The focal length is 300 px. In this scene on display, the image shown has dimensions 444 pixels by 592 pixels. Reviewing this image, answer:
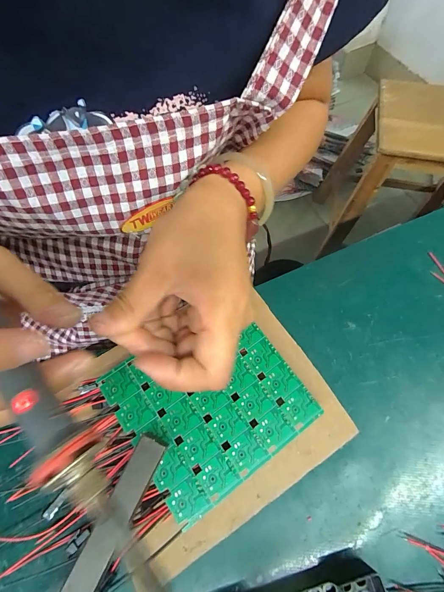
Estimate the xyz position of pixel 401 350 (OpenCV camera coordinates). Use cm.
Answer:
(16.1, 4.9, 26.9)

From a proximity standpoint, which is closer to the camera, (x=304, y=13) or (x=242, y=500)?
(x=304, y=13)

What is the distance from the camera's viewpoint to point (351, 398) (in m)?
0.254

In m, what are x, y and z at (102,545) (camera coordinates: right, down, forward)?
(-0.076, 0.158, 0.190)

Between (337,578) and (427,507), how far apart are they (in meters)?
0.085

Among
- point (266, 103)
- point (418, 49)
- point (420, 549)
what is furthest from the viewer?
point (418, 49)

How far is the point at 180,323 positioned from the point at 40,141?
0.416 ft

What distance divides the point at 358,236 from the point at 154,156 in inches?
53.52

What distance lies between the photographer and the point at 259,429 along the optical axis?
0.749ft

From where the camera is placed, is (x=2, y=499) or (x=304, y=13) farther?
(x=2, y=499)

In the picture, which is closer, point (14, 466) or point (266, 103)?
point (266, 103)

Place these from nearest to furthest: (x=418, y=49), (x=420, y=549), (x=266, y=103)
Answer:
(x=266, y=103)
(x=420, y=549)
(x=418, y=49)

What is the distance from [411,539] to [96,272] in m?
0.331

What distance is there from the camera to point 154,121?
168 mm

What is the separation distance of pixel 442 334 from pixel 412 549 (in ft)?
0.564

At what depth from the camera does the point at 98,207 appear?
194mm

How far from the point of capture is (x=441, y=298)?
291 mm

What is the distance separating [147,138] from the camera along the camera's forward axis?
0.173 m

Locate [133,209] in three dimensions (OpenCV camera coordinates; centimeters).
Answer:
(-5.8, -5.7, 19.8)

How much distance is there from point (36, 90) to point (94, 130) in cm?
3.9

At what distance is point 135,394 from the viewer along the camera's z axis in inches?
9.19

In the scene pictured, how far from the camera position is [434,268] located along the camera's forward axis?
30.2cm

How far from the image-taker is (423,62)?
4.250 ft
